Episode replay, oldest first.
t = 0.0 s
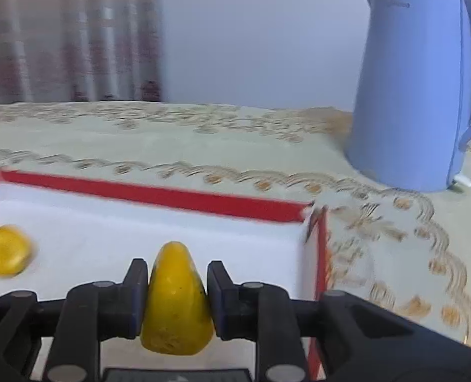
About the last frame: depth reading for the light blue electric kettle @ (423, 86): 35 cm.
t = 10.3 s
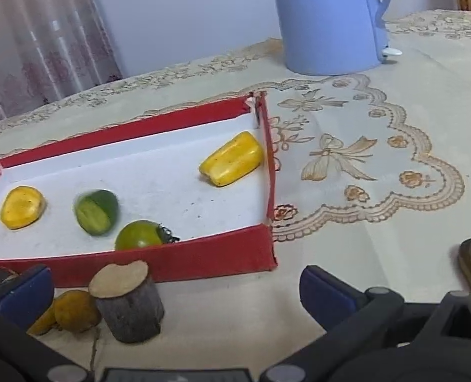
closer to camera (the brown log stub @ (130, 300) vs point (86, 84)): The brown log stub @ (130, 300).
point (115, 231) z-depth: 28 cm.
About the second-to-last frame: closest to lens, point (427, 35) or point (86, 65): Point (427, 35).
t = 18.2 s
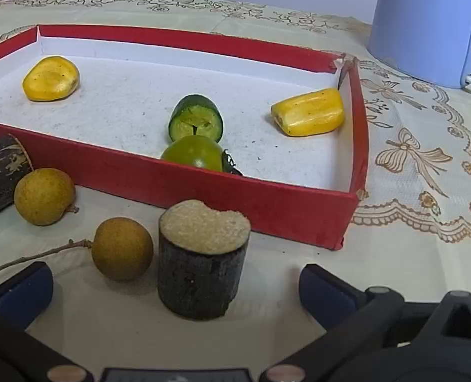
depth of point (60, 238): 16 cm.
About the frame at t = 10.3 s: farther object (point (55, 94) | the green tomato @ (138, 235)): Point (55, 94).
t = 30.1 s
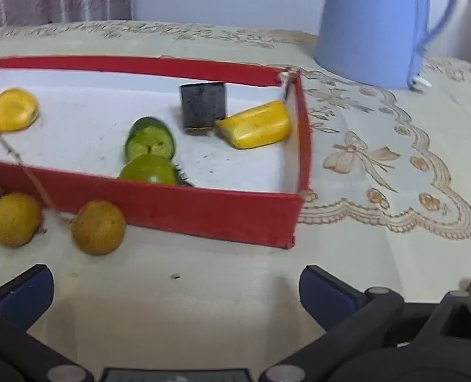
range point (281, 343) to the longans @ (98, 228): 10 cm.
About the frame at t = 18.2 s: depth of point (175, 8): 53 cm.
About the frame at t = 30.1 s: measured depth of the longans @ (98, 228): 17 cm.
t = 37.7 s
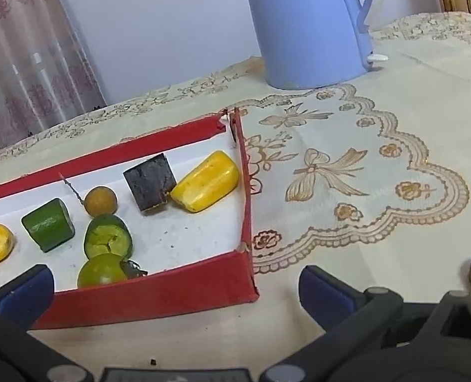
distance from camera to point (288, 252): 21 cm.
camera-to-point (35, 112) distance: 117 cm.
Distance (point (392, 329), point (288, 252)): 13 cm.
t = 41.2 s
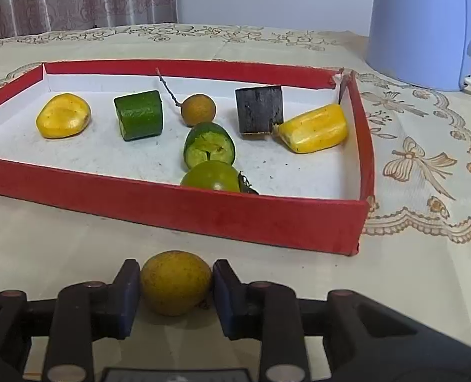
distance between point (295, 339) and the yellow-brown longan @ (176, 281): 7 cm.
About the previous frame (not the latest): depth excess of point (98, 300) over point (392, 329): 9 cm.
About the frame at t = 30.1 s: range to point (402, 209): 23 cm.
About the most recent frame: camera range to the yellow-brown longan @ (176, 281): 13 cm.
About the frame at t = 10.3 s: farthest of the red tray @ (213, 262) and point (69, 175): Point (69, 175).
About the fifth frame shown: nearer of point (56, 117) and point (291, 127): Point (291, 127).
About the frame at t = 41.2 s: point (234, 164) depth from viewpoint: 25 cm.
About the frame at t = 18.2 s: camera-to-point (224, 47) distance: 31 cm.
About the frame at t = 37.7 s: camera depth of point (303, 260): 20 cm.
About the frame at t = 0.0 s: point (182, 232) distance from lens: 31 cm.
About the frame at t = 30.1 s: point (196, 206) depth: 18 cm.
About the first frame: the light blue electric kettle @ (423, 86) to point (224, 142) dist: 26 cm.
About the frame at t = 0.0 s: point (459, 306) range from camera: 24 cm.
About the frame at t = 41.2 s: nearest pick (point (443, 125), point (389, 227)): Point (389, 227).
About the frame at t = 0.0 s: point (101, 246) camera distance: 29 cm.
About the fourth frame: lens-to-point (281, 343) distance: 15 cm.
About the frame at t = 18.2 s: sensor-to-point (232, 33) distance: 44 cm.
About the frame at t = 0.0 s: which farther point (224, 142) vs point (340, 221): Point (224, 142).
